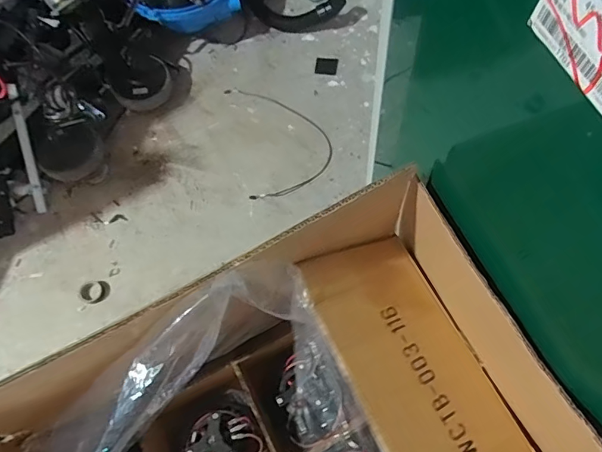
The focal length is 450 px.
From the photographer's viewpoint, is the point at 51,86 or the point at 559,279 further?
the point at 51,86

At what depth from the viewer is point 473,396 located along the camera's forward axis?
0.523m

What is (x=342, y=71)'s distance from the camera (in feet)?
4.042

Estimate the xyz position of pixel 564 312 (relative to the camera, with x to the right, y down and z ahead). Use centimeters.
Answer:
(30.1, 9.9, 49.0)

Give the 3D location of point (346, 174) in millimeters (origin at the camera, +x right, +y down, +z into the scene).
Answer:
(113, -127, 1103)

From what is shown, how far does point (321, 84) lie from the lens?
1.228m

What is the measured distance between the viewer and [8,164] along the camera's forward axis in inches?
43.31

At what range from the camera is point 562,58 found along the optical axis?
0.810 ft

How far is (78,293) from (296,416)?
2.384ft

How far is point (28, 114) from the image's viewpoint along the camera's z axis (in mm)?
1095

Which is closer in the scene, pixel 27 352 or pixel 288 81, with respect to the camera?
pixel 27 352

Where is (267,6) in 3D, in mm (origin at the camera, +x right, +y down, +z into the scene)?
(-94, -637, 1324)

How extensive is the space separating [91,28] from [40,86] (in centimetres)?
17.8

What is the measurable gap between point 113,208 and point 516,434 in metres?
0.969

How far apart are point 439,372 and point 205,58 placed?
42.70 inches

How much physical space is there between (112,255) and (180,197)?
7.90 inches

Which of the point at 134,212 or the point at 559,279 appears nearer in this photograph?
the point at 559,279

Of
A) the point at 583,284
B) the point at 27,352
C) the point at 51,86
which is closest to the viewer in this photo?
the point at 583,284

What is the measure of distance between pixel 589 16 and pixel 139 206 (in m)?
1.045

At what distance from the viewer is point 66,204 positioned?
1.133 meters

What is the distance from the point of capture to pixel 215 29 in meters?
1.328

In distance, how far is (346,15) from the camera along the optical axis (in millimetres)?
1312

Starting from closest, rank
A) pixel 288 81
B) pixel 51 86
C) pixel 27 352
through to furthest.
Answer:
pixel 27 352, pixel 51 86, pixel 288 81
